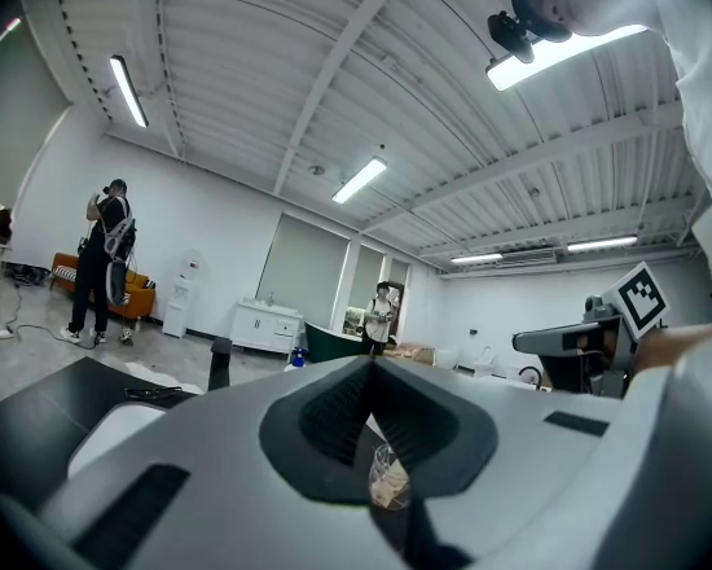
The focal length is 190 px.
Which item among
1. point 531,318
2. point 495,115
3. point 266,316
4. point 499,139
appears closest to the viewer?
point 495,115

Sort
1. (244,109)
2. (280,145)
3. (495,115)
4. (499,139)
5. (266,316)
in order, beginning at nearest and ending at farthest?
(495,115), (499,139), (244,109), (280,145), (266,316)

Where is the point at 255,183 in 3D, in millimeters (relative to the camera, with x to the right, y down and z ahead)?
(-1771, -1721, 2945)

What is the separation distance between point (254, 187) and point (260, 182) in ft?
0.484

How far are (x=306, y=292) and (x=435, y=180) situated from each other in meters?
2.968

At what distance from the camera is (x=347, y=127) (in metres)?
1.744

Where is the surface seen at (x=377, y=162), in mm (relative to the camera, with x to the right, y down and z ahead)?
(209, -1266, 1784)

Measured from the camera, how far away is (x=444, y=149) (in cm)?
172.0

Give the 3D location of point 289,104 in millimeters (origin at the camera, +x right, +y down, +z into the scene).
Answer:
(-738, -1856, 1506)

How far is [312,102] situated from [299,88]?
10.93 inches

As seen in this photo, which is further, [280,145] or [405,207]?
[405,207]

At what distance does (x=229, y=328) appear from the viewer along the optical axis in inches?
119.31

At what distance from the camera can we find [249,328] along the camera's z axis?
2.731m

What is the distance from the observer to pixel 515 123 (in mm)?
1105

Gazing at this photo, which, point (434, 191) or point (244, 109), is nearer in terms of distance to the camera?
point (244, 109)

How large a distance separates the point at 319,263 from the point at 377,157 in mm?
2521

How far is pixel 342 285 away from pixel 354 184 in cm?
224.2

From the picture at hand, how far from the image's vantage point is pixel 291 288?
143.56 inches

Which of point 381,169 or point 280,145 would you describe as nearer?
point 381,169

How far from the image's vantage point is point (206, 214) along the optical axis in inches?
108.97

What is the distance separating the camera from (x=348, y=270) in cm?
416.9

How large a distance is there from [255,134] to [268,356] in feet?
10.723

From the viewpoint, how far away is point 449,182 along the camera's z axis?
2.207m
